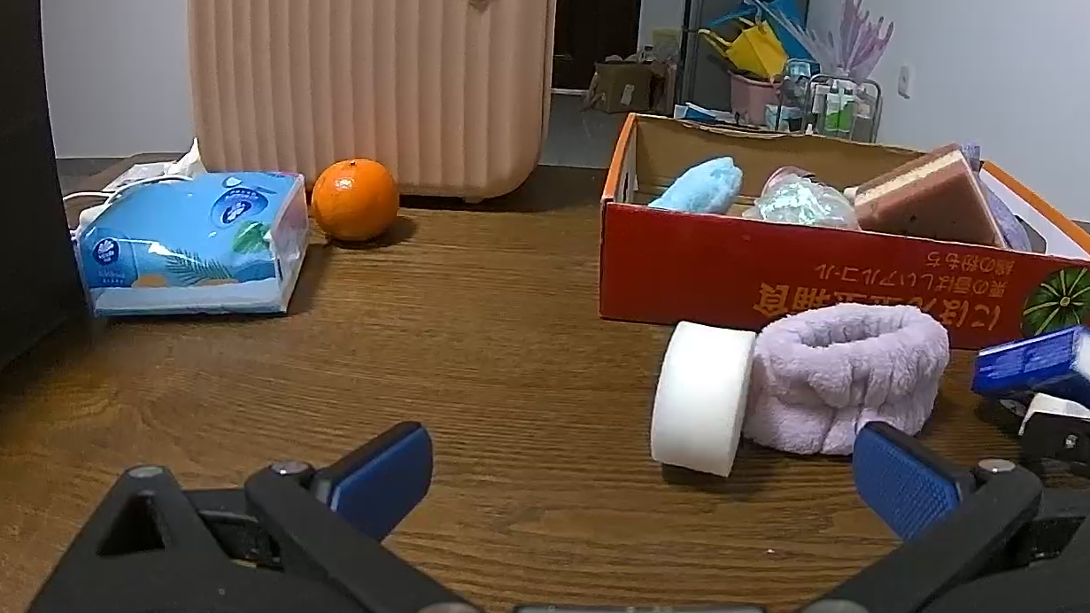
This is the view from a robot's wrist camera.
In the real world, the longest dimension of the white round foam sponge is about 54 mm.
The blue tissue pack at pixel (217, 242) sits 310 mm from the camera.
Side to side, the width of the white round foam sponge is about 33 mm.
